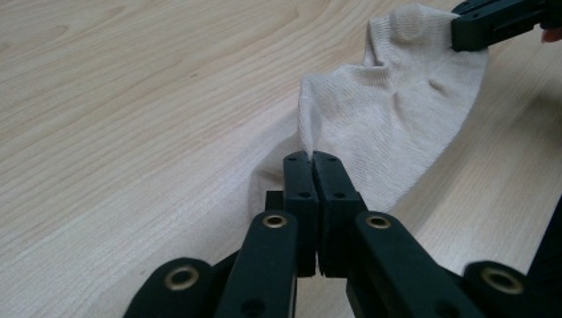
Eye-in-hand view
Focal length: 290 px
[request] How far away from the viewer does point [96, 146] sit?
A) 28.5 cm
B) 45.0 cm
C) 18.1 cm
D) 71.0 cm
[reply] C) 18.1 cm
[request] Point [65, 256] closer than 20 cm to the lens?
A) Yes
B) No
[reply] A) Yes
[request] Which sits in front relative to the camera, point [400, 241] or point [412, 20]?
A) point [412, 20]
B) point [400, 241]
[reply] B) point [400, 241]
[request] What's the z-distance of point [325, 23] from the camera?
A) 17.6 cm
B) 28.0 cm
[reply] B) 28.0 cm
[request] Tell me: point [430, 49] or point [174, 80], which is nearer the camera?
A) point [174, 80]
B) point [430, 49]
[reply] B) point [430, 49]
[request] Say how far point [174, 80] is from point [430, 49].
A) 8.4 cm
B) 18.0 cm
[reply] B) 18.0 cm
